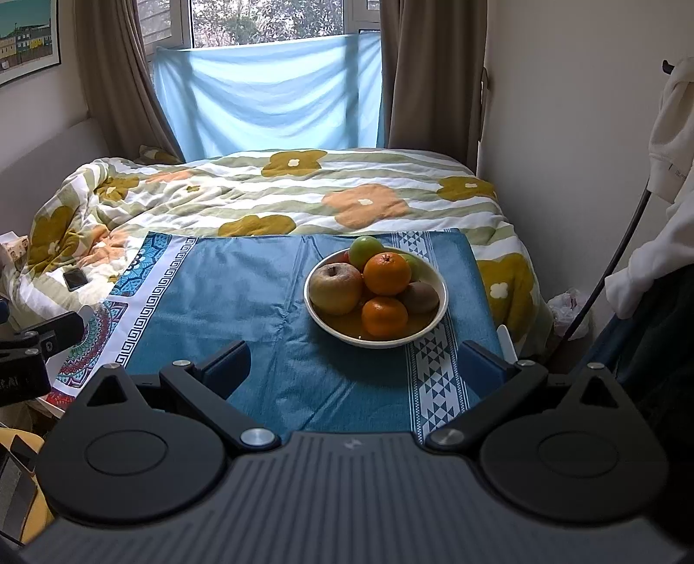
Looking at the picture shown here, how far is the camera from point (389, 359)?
15.53 inches

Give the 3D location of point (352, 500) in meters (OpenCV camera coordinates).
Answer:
(0.000, 0.037, 0.041)

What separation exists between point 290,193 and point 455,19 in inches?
45.72

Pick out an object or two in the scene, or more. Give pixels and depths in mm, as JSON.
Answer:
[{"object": "kiwi", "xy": [420, 296], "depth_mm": 420}, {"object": "blue cloth", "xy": [260, 294], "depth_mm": 489}]

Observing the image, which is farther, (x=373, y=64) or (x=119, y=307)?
(x=373, y=64)

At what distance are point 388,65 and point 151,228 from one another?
51.66 inches

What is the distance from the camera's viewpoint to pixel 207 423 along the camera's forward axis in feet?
0.21

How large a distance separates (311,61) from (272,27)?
11.89 inches

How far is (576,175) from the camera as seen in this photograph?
796 millimetres

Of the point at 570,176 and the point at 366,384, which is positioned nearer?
the point at 366,384

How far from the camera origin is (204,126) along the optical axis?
162.9 cm

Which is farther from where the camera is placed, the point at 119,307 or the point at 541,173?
the point at 541,173

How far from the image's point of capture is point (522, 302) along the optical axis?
72.4cm

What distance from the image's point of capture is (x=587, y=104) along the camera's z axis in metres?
0.67

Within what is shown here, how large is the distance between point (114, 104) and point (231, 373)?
207.3 centimetres

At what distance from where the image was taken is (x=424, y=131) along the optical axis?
5.077ft

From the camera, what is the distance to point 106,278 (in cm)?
81.0

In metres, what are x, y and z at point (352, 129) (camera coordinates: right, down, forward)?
(0.010, -0.778, 1.710)
